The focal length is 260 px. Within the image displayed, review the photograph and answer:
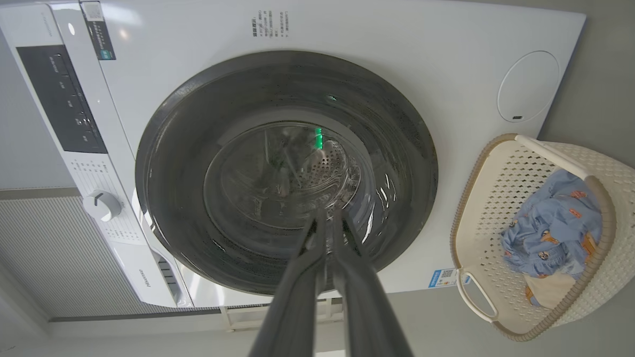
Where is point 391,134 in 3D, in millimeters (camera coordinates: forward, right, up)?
(365, 103, 61)

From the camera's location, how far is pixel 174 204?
1.287ft

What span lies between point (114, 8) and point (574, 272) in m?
0.686

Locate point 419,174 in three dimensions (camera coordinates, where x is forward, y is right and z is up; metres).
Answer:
(0.401, 0.156, 0.006)

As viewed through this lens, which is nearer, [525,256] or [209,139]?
[209,139]

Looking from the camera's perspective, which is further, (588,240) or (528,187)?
(528,187)

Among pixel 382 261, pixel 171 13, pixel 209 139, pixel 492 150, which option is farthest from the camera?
pixel 382 261

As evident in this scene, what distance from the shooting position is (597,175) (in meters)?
0.250

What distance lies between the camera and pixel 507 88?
376 mm

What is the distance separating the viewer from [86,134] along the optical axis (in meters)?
0.354

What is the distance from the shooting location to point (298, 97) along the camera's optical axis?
32.7cm

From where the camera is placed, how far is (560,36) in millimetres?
339

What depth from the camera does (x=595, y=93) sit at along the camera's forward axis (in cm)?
36.1

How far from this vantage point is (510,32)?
0.332 m

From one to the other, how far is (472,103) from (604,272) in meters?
0.257

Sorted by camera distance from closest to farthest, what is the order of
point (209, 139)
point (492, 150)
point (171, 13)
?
point (171, 13), point (209, 139), point (492, 150)

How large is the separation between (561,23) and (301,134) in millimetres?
398

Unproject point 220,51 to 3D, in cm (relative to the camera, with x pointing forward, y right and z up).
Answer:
(31.6, -11.8, 15.5)

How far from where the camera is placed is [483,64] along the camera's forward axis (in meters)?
0.353

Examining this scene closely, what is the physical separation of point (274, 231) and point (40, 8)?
1.454ft

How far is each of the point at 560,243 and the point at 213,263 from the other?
549mm
